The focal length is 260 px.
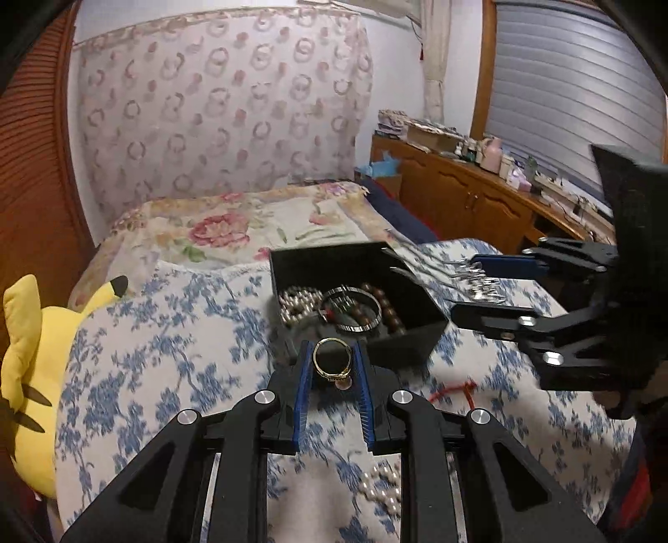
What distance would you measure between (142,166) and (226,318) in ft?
6.276

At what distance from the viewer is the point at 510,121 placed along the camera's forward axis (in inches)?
48.49

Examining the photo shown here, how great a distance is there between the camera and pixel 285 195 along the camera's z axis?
4.063ft

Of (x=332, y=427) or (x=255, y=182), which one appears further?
(x=255, y=182)

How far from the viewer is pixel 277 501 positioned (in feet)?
0.405

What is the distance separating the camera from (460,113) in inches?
60.23

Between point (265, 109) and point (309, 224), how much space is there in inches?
48.19

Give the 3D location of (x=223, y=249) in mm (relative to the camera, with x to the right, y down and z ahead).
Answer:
(-385, -120, 834)

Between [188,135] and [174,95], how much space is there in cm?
34.0

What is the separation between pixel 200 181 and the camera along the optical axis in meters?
1.648

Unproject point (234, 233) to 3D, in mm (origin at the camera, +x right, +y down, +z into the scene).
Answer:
(-386, -196, 931)

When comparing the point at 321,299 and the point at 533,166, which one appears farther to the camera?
the point at 533,166

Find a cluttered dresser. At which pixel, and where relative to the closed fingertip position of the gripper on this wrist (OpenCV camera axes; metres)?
(480, 196), offset (0.852, -0.541, 1.120)

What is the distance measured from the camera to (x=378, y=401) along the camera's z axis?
0.080 m

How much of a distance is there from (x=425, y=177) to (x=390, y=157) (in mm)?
443

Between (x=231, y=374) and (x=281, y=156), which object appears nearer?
(x=231, y=374)

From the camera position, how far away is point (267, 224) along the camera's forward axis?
100.8 centimetres

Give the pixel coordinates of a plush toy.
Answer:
(38, 355)

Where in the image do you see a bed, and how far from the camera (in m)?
(175, 334), 0.224 m

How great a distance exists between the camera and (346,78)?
1.551 meters
